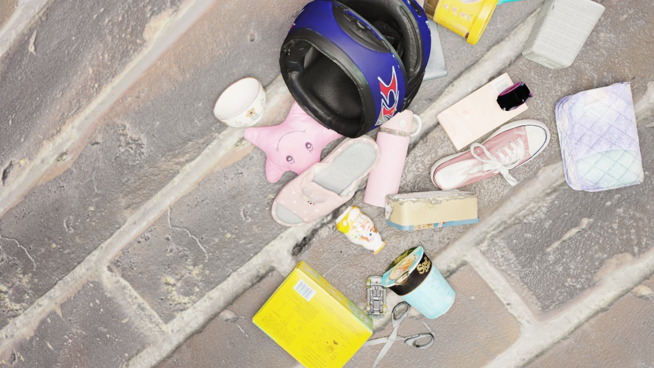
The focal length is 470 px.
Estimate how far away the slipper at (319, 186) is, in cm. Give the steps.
Opposite edges: (276, 222), (377, 146)
Actual size across the view: about 25.2 cm
Size in pixels = sqrt((377 - 276)^2 + (222 - 146)^2) = 126 px
Distance from the camera = focal length * actual size / size in pixels = 470 * 25.2 / 126 = 94.0 cm
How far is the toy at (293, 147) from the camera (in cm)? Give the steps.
Opposite edges: (265, 177), (342, 135)
Actual size across the view: about 17.8 cm
Size in pixels = sqrt((342 - 265)^2 + (177 - 135)^2) = 88 px
Distance from the camera = focal length * actual size / size in pixels = 470 * 17.8 / 88 = 95.1 cm
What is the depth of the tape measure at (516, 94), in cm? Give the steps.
Opposite edges: (499, 106), (528, 88)
Actual size across the view: about 6.4 cm
Size in pixels = sqrt((528 - 499)^2 + (106 - 88)^2) = 34 px
Distance from the camera = focal length * actual size / size in pixels = 470 * 6.4 / 34 = 88.5 cm
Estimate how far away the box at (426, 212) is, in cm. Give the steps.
Opposite edges: (385, 214), (477, 205)
Actual size across the view: about 18.0 cm
Size in pixels = sqrt((477 - 385)^2 + (214 - 205)^2) = 92 px
Distance from the camera = focal length * actual size / size in pixels = 470 * 18.0 / 92 = 92.0 cm
